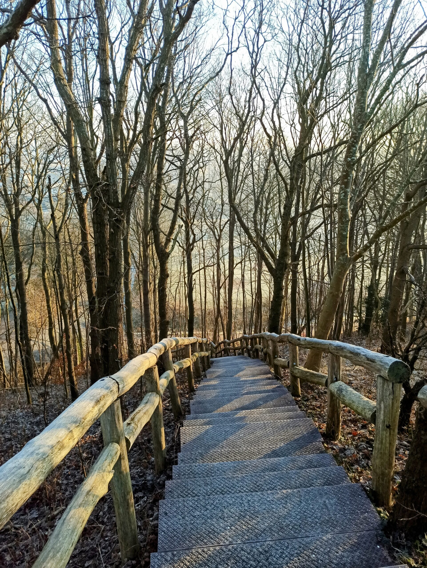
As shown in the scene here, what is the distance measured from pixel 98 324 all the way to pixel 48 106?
664cm

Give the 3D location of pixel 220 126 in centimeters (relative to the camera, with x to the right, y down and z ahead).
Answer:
(35, -742, 1614)

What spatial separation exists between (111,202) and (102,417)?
476cm

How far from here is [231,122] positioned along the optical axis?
16141 mm

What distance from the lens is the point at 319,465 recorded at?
3.08m

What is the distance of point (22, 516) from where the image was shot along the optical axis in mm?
4367

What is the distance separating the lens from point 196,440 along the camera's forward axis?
148 inches

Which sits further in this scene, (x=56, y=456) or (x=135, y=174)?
(x=135, y=174)

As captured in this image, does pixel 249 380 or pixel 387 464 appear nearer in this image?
pixel 387 464

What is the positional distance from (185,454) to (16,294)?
11.9 metres

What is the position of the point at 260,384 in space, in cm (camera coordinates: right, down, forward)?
(90, 191, 651)

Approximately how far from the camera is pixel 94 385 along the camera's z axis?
7.00ft

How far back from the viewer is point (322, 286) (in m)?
17.4

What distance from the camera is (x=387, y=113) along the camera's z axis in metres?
10.9

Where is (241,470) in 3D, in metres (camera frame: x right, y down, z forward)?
(0.25, 1.70, 3.12)

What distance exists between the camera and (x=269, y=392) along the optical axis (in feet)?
18.6

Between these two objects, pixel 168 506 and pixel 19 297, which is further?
pixel 19 297

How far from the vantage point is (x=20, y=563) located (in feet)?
11.1

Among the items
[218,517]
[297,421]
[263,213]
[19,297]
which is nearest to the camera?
[218,517]

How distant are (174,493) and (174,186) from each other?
19250mm

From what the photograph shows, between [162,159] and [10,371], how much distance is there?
10221 millimetres

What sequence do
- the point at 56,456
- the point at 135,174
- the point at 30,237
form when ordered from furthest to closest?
the point at 30,237
the point at 135,174
the point at 56,456

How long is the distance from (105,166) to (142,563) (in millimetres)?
5844
